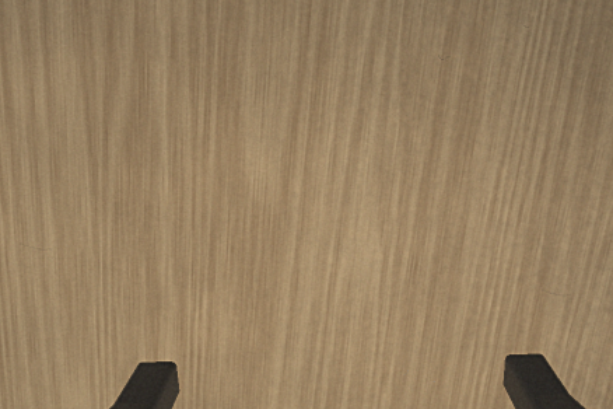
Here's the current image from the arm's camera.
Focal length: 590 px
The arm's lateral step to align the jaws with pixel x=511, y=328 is 9.3 cm to the right.
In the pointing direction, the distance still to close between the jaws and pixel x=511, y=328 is 15.8 cm.
